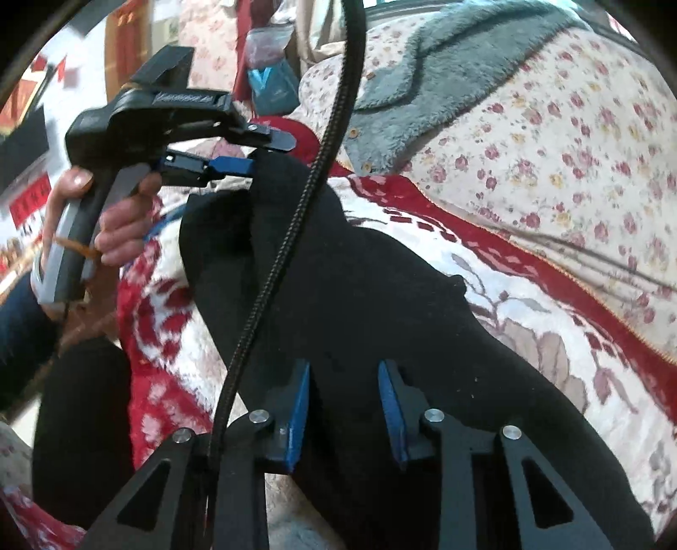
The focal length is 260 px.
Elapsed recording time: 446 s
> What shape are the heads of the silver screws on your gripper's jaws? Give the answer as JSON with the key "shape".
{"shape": "round"}
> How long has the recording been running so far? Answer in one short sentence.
The recording has been running for 446 seconds.
> Give the depth of the spot at pixel column 265, row 378 relative to the camera. Roughly is fine.
130 mm
> i need the depth for the pants located at column 381, row 288
Roughly is fine.
154 mm
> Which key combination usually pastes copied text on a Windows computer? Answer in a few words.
Ctrl + V
> Compared with the spot at pixel column 327, row 263, is the spot at pixel column 413, row 426 farther from the camera? (Y/N)
N
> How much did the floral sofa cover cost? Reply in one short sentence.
I can't tell the price of the sofa cover from a photo.
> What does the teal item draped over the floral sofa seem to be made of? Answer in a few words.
Soft, fluffy fabric
